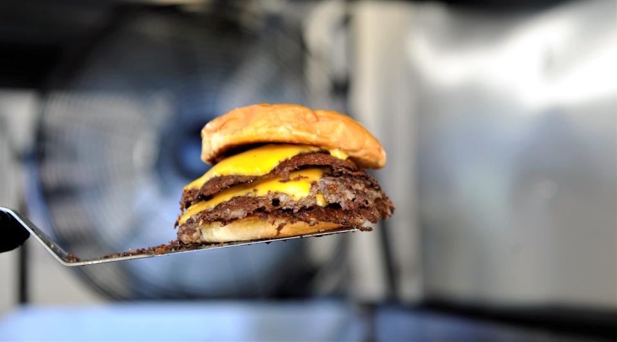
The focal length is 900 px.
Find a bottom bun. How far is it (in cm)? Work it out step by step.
Pixel: (257, 230)
Endpoints: (202, 233), (340, 226)
Apparent span = sqrt((340 - 202)**2 + (233 - 226)**2) = 138 px
Physical span ~ 7.4 cm
Distance from the camera = focal length * physical span / apparent span = 900 * 7.4 / 138 = 48.3 cm
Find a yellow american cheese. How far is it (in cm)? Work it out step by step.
Pixel: (256, 162)
Endpoints: (184, 188), (346, 154)
Apparent span = sqrt((346 - 184)**2 + (188 - 154)**2) = 166 px
Physical span ~ 8.8 cm
Distance from the camera = focal length * physical span / apparent span = 900 * 8.8 / 166 = 47.7 cm
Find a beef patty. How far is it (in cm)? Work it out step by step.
Pixel: (305, 209)
Endpoints: (176, 223), (386, 196)
Apparent span = sqrt((386 - 176)**2 + (223 - 196)**2) = 212 px
Physical span ~ 11.3 cm
Distance from the camera = focal length * physical span / apparent span = 900 * 11.3 / 212 = 48.0 cm
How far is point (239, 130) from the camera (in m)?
0.481
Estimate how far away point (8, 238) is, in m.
0.472
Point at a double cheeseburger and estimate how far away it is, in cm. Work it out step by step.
Pixel: (282, 175)
Endpoints: (182, 195), (385, 160)
Apparent span = sqrt((385 - 182)**2 + (195 - 160)**2) = 206 px
Physical span ~ 11.0 cm
Distance from the camera = focal length * physical span / apparent span = 900 * 11.0 / 206 = 48.1 cm
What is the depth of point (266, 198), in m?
0.477
